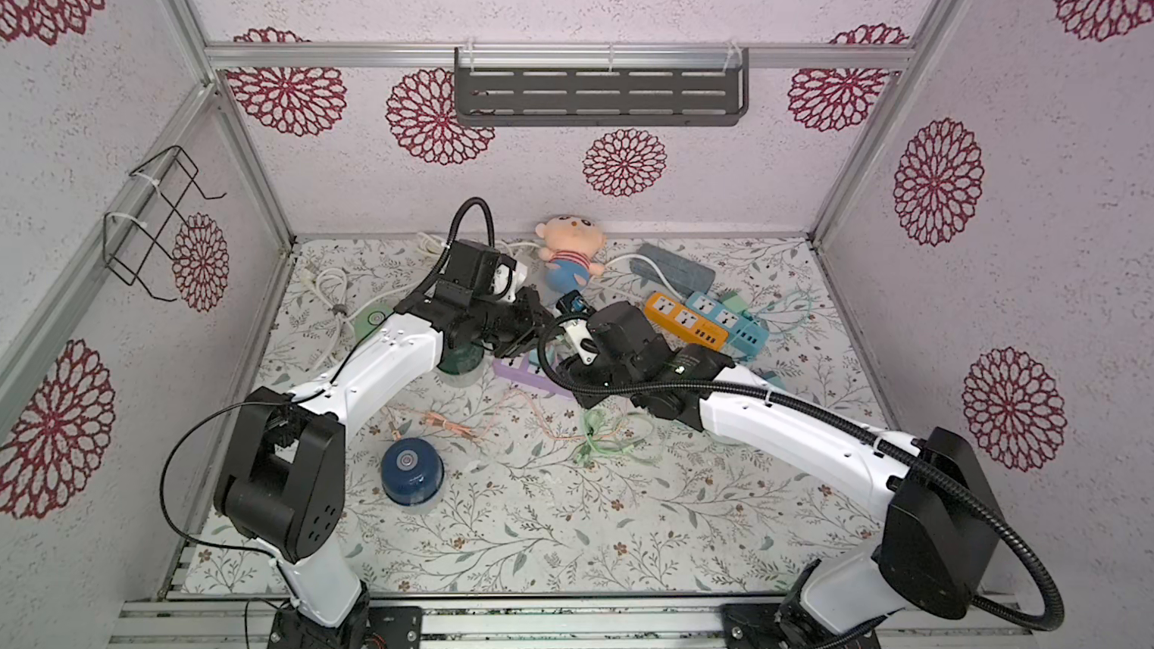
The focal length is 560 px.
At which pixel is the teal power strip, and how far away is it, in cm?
(748, 335), 104.2 cm
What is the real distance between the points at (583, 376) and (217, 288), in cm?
70.8
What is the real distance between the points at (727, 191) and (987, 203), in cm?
45.4
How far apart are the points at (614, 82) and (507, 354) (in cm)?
50.0
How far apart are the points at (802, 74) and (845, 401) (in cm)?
58.2
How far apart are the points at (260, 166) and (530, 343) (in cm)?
70.7
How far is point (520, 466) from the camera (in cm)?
91.3
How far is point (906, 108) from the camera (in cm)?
100.3
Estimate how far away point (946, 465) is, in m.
0.474
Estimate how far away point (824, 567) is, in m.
0.651
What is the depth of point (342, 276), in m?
1.157
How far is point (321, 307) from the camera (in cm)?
111.9
